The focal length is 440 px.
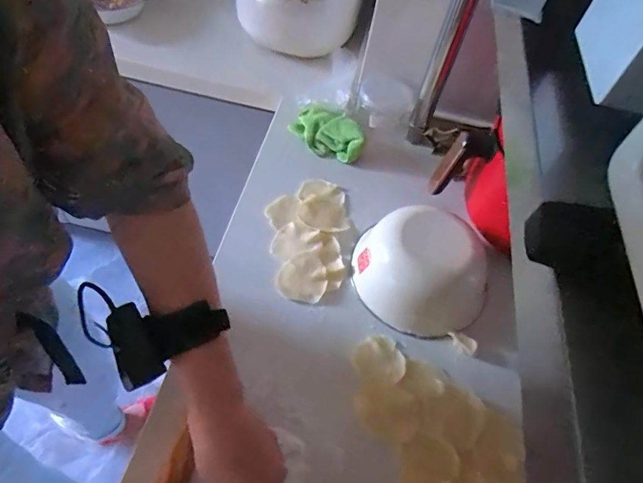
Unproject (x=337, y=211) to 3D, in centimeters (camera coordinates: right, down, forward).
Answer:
(2.4, -4.7, 68.6)

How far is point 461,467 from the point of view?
487 millimetres

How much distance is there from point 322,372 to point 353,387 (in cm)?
4.2

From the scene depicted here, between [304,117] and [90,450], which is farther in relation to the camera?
[90,450]

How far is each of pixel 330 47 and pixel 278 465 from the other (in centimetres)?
82.1

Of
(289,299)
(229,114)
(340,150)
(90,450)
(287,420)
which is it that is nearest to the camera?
(287,420)

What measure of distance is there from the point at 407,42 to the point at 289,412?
78.0 centimetres

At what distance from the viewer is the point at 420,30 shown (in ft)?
2.850

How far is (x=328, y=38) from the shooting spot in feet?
3.117

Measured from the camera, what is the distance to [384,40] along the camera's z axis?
39.42 inches

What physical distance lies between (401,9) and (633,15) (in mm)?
709

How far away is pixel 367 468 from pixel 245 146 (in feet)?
2.260

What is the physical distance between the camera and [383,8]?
93.4 centimetres

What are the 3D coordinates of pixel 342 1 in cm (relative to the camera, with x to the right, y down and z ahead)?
(4.3, -49.6, 91.7)

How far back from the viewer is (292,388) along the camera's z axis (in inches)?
20.81

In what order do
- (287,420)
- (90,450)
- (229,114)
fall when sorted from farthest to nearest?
1. (90,450)
2. (229,114)
3. (287,420)

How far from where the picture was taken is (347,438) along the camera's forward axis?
0.502 meters

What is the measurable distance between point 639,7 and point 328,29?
0.779 m

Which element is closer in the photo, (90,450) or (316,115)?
(316,115)

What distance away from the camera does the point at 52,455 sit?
1.106 meters

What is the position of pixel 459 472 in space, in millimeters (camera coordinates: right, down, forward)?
(151, 252, 484)

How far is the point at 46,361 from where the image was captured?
517 millimetres

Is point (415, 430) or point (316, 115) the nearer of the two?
point (415, 430)
